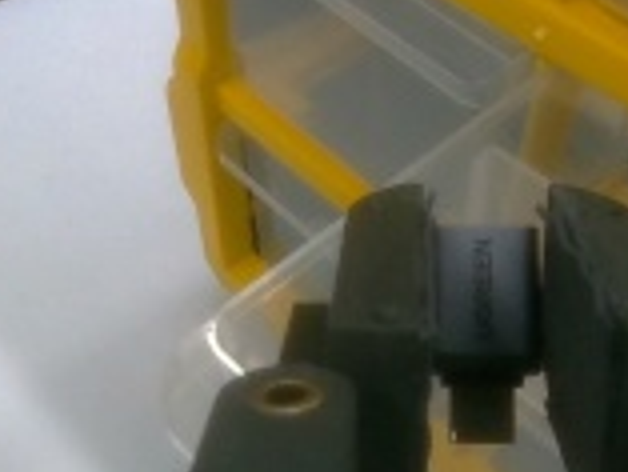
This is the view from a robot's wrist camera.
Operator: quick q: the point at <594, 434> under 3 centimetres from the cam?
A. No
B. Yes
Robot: A.
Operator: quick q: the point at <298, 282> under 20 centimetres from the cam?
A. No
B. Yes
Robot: B.
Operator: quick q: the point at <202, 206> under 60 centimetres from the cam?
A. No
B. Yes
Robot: B.
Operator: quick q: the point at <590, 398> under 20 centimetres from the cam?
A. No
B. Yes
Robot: B.
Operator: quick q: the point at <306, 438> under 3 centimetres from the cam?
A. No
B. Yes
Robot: A.
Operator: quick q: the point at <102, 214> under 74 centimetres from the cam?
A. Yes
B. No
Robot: A.
